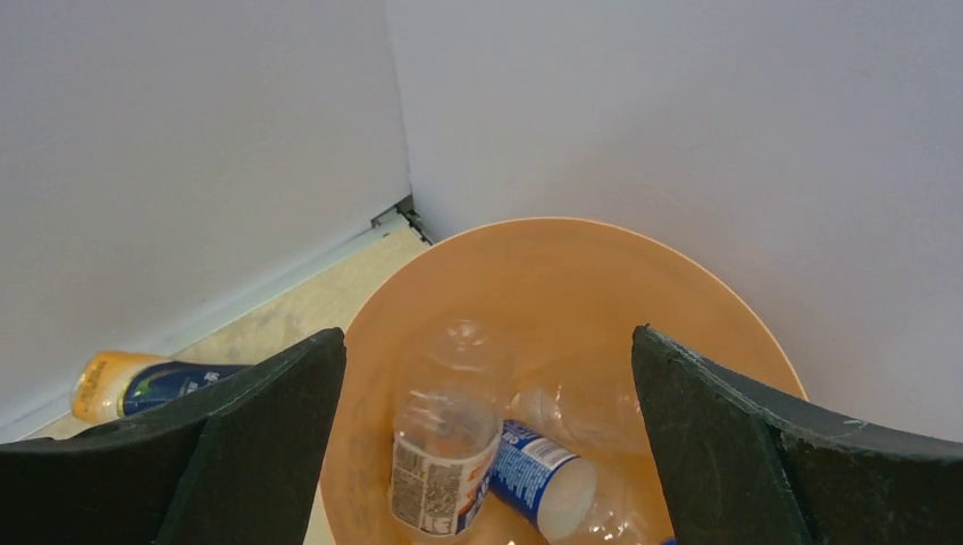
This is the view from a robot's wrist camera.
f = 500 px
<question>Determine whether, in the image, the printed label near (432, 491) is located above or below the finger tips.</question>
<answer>In the image, the printed label near (432, 491) is below the finger tips.</answer>
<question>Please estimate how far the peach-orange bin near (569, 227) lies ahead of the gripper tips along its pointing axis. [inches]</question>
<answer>It's 5.7 in.</answer>
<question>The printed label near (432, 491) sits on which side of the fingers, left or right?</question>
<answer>Confirmed: left.</answer>
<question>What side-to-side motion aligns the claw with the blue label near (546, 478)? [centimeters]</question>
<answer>Something like 4.0 cm right.</answer>
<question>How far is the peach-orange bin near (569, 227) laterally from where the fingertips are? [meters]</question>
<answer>Roughly 0.050 m right for the peach-orange bin near (569, 227).</answer>
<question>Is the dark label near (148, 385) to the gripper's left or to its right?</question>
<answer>Easy: left.</answer>
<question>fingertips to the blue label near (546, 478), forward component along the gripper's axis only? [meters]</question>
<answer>The blue label near (546, 478): 0.047 m.</answer>
